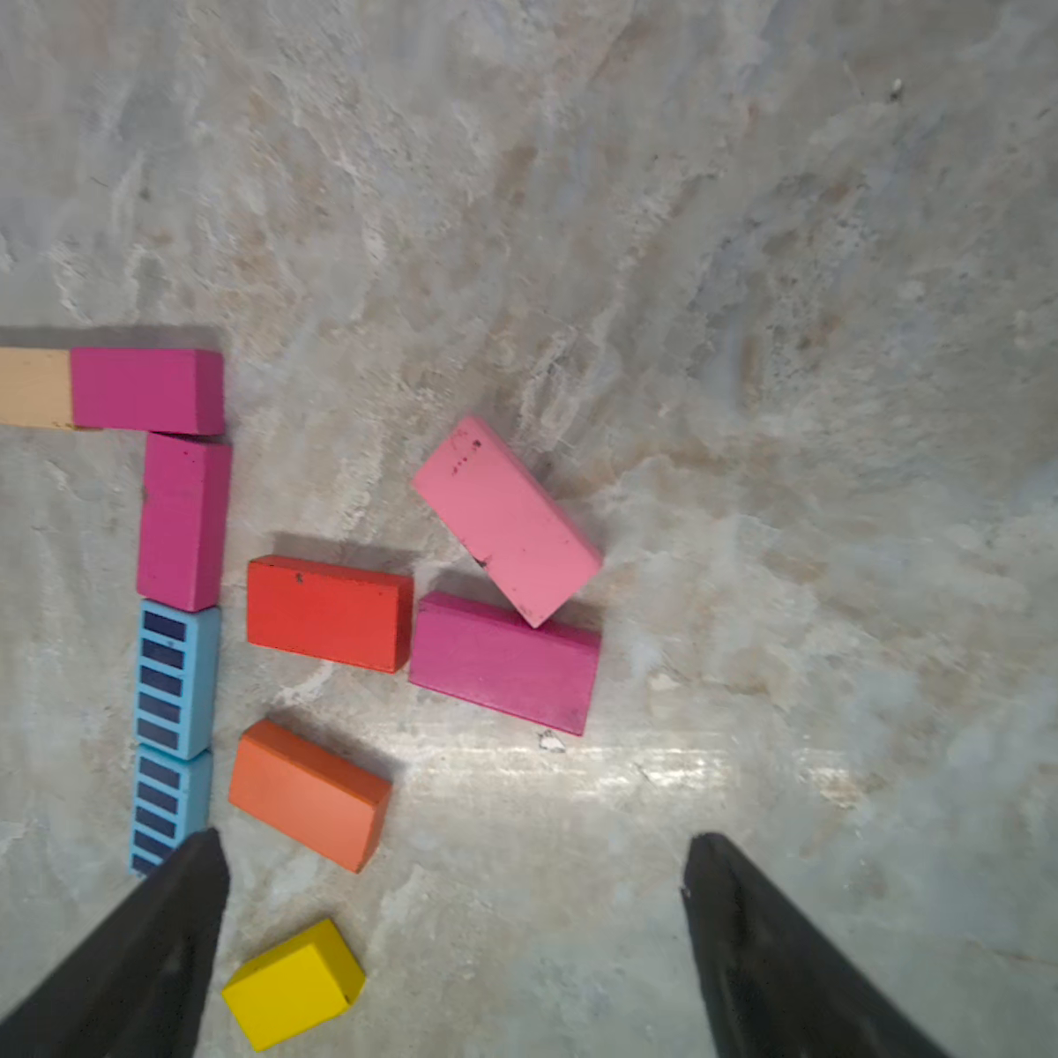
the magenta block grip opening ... 32mm
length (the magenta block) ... 63mm
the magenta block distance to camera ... 226mm
